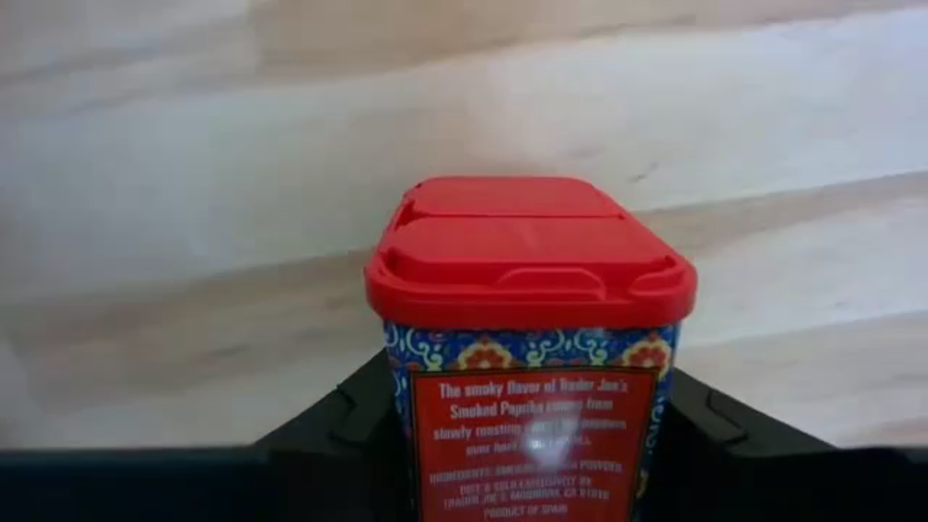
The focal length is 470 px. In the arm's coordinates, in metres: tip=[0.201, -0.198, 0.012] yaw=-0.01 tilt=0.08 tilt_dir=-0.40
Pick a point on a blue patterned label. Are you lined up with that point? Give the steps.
Blue patterned label: pixel (529, 355)
Spot straight below the gripper: (511, 347)
Offset right in the picture ≈ -0.005 m (as if seen from straight overhead; perspective puts the point's pixel right of the landing spot)
Offset up in the picture ≈ 0.025 m
Picture right, in the arm's axes = (cos(yaw), sin(yaw)) = (cos(-0.01), sin(-0.01)) = (1.000, -0.010)
Picture up, in the arm's axes = (-sin(yaw), cos(yaw)) = (0.010, 1.000)
Move = offset right * picture right + offset up * picture up = -0.005 * (1.000, -0.010) + 0.025 * (0.010, 1.000) = (-0.005, 0.025) m
Goal = tip + move = (0.201, -0.198) + (-0.005, 0.025) = (0.196, -0.173) m
Length of the move = sqrt((-0.005)^2 + 0.025^2) = 0.025 m
Lined up (within 0.02 m)? 0.025 >= 0.02, so no
